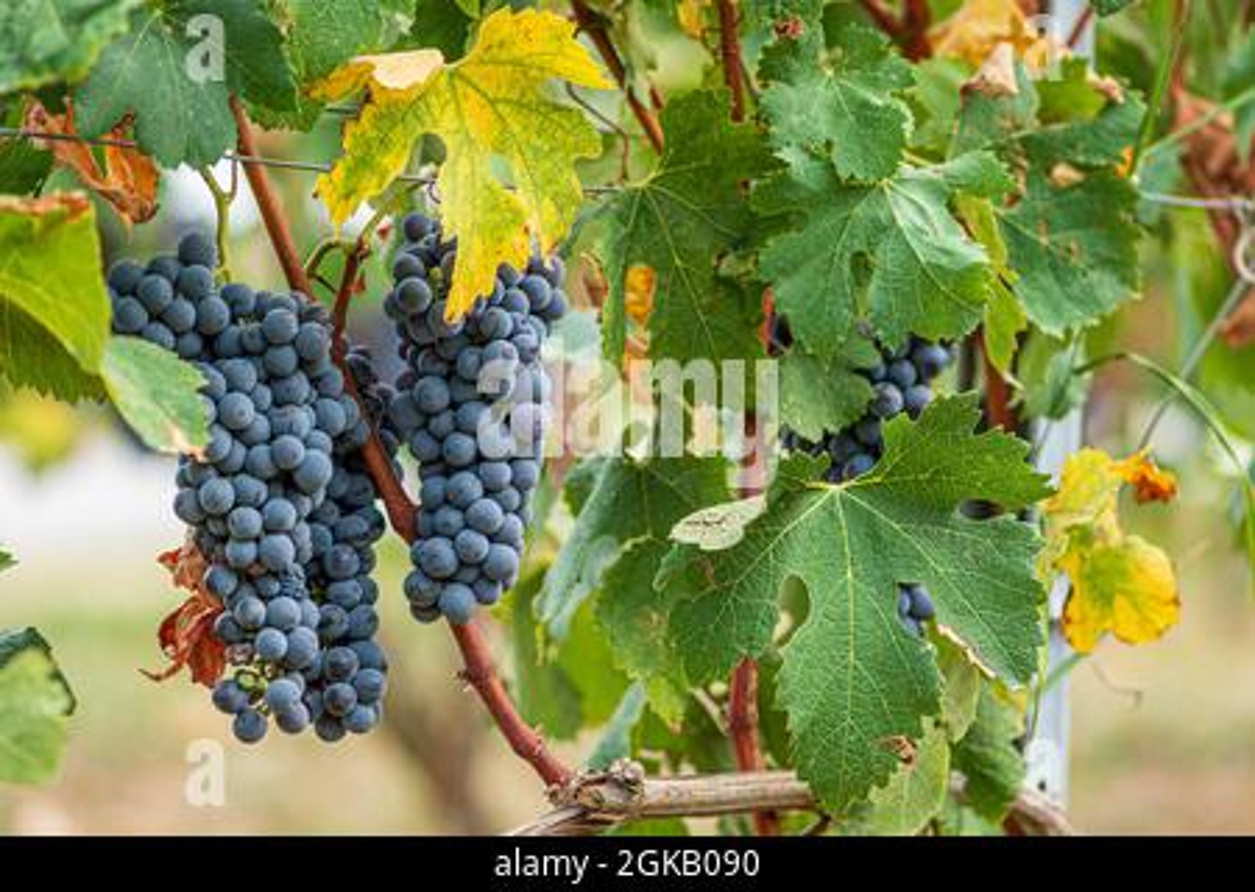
Say which is more distant from the camera: the yellowing grape leaf at (1108, 553) or the bunch of dark purple grapes at (271, 491).
Answer: The yellowing grape leaf.
the camera and the spot at pixel (511, 196) more than 50 centimeters apart? True or false?
Answer: True.
Could you estimate how far the leaf with brown spots at (115, 171) is from the camera? Report lengths in centimetres.
Answer: 106.5 centimeters.
does the camera sit more than 82 centimeters from the green grape leaf at (860, 592)
True or false?
Answer: True.
For this image, determine the depth of the green stem at (221, 221). Report lengths in centimetres.
Answer: 106.0 centimeters.
Which is farther out, the thin twig at (394, 486) or the spot at pixel (1228, 126)?
Answer: The spot at pixel (1228, 126).
Say the depth of the spot at pixel (227, 338). Report lengths in centimetres.
Answer: 102.6 centimeters.
